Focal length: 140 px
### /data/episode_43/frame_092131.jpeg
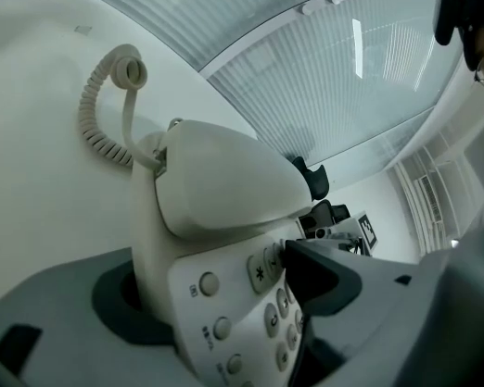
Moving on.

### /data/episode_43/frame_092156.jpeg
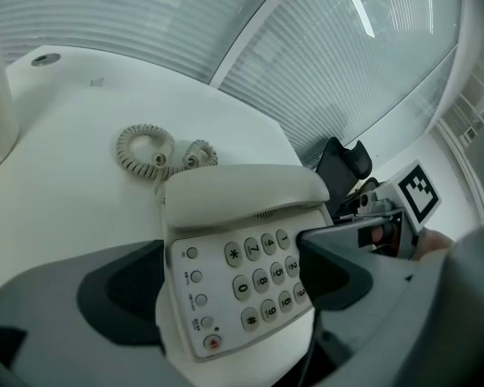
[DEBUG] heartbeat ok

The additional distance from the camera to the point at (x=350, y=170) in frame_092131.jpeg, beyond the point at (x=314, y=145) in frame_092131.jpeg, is 744 mm.
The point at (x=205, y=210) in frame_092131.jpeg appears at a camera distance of 63 mm.
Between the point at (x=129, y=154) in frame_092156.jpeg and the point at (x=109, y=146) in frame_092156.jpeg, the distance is 27 mm.
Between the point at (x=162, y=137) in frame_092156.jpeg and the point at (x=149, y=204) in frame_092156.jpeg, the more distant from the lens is the point at (x=162, y=137) in frame_092156.jpeg.
